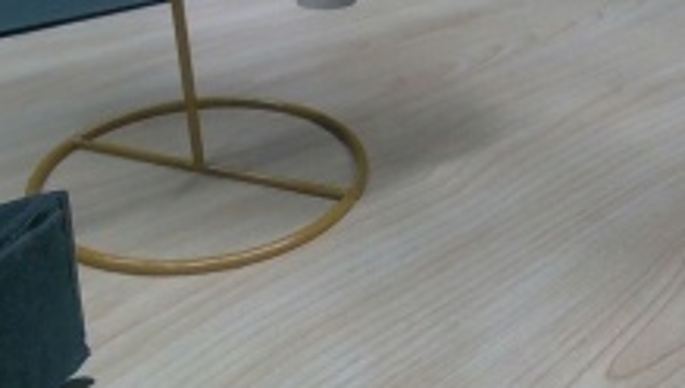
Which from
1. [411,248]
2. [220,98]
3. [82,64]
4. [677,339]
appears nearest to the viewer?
[677,339]

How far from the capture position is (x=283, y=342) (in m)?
0.232

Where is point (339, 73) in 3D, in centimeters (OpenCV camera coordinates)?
(-0.2, -7.7, 43.6)

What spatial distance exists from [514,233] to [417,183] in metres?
0.055

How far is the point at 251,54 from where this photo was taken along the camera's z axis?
0.468 metres

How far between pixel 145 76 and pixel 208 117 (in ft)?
0.266

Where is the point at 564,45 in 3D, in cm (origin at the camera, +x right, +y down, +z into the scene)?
(15.5, -10.3, 47.5)

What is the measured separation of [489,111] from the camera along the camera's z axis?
38.5cm

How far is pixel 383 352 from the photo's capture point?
22.7 cm

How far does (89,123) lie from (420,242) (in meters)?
0.209

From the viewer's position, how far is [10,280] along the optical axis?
2.91 inches

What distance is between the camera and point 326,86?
1.379ft

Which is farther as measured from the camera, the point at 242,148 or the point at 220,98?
the point at 220,98

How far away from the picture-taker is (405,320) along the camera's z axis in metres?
0.240

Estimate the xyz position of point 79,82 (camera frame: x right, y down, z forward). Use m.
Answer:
(-0.167, -0.070, 0.429)

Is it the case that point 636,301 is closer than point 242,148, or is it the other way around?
point 636,301

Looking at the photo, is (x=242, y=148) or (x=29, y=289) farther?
(x=242, y=148)

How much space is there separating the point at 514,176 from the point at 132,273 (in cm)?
17.9

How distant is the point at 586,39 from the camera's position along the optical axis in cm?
48.7

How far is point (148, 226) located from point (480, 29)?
0.316m

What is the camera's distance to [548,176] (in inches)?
12.75

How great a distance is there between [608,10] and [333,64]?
243 mm

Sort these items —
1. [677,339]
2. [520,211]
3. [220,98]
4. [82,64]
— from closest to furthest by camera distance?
[677,339], [520,211], [220,98], [82,64]
